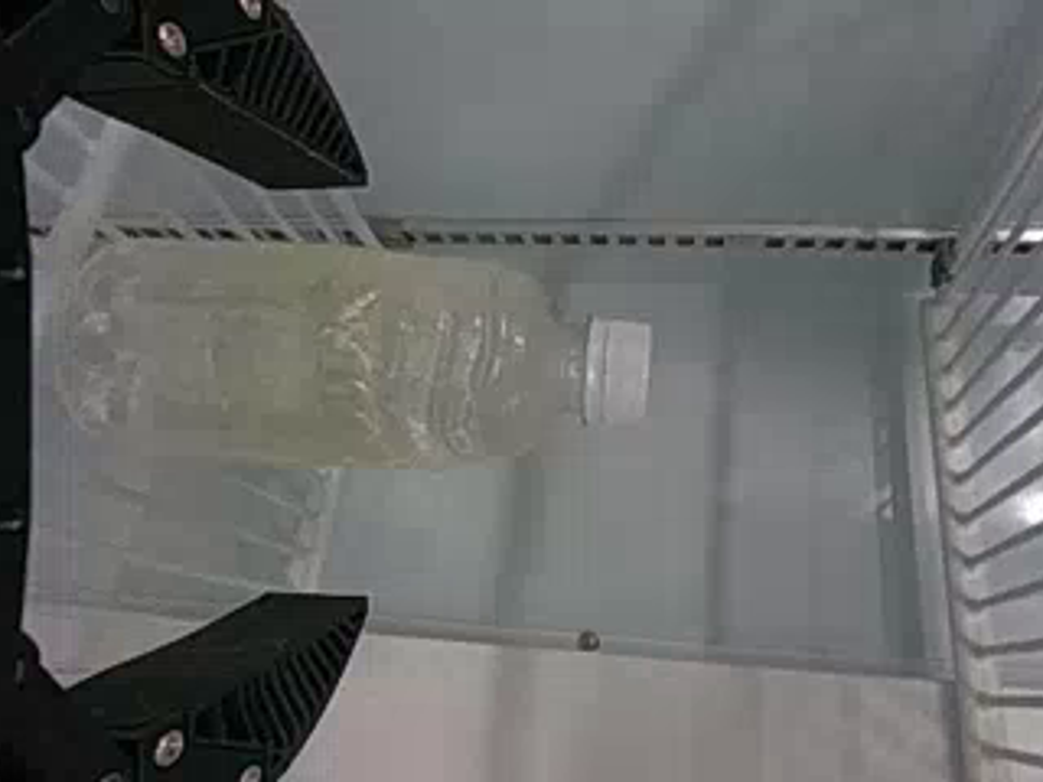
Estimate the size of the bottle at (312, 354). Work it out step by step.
Physical size ~ 15.1 cm
Endpoints: (64, 349), (647, 362)
Size in pixels = sqrt((647 - 64)**2 + (362 - 349)**2) = 583 px
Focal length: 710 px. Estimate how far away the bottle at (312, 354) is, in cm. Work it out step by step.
Depth = focal length * physical size / size in pixels = 710 * 15.1 / 583 = 18.4 cm
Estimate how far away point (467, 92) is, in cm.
27.1
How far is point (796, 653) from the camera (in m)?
0.31
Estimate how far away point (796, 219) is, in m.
0.33
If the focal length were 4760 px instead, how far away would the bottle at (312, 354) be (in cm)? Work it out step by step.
Depth = focal length * physical size / size in pixels = 4760 * 15.1 / 583 = 123.3 cm
